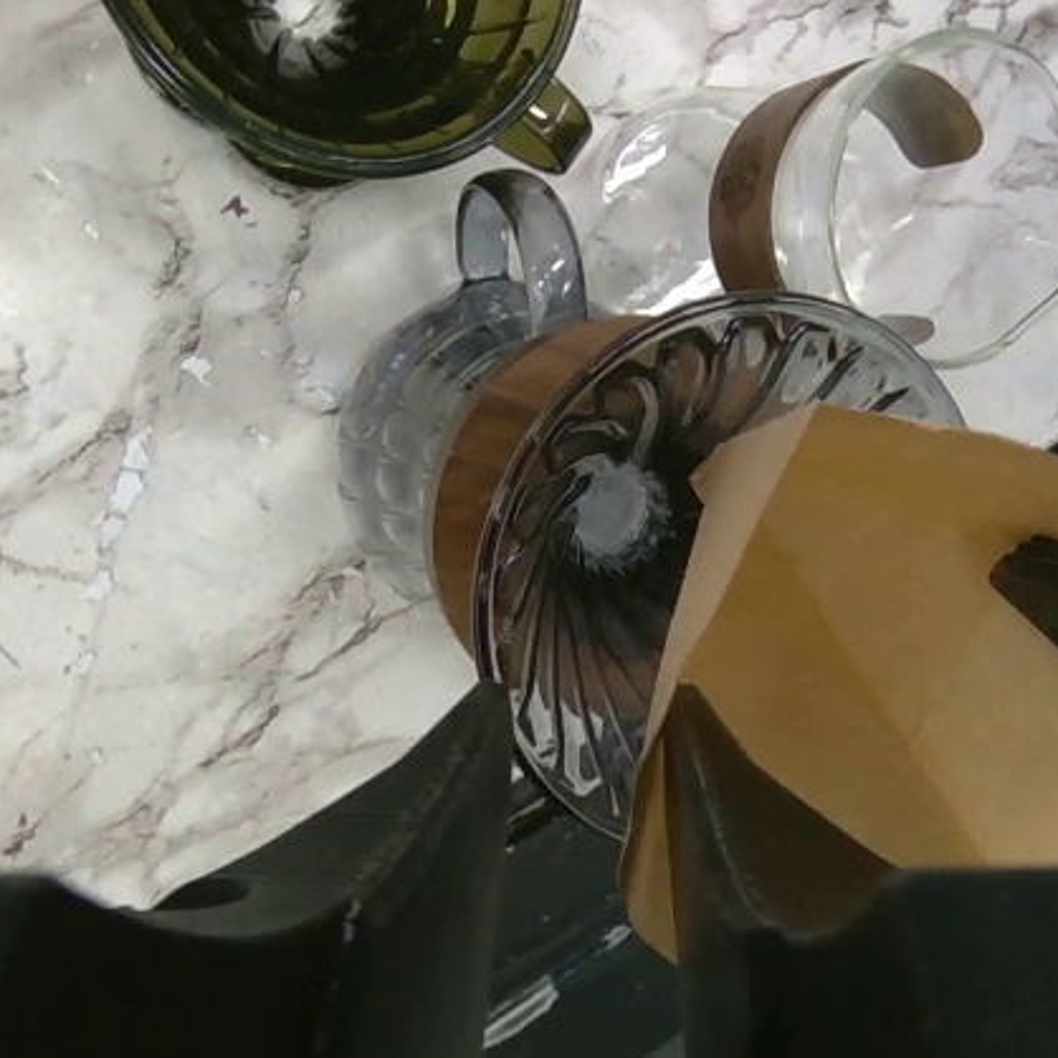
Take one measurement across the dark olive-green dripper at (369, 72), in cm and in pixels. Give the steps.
Actual size ~ 8.7 cm
Edge pixels: (143, 72), (555, 72)
Size in the image = 555 - 143 = 412 px
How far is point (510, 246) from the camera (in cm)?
25.7
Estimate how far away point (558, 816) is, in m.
0.38
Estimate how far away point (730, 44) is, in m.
0.33
